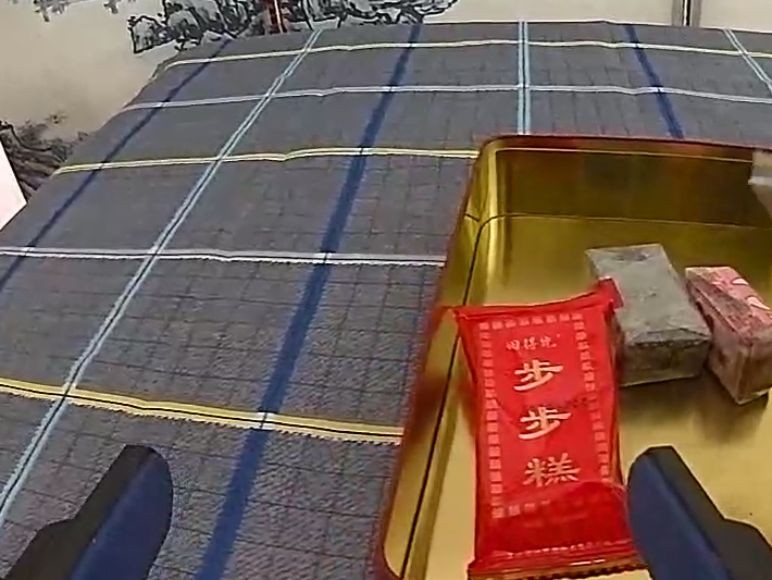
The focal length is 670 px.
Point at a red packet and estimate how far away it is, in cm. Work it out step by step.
Position in the image: (539, 428)
Edge pixels: (473, 439), (617, 427)
Size in pixels = sqrt((617 - 473)^2 + (439 - 427)^2) = 144 px
Real size ≈ 5.0 cm
Distance from the camera = focal length * real size / size in pixels = 670 * 5.0 / 144 = 23.3 cm
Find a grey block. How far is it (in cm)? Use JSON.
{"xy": [655, 309], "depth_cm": 24.9}
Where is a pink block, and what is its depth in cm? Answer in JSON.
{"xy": [736, 330], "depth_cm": 22.9}
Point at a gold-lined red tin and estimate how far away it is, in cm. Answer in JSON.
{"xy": [577, 188], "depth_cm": 33.8}
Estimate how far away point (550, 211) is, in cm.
34.8
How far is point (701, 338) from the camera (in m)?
0.236
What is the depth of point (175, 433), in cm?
26.2
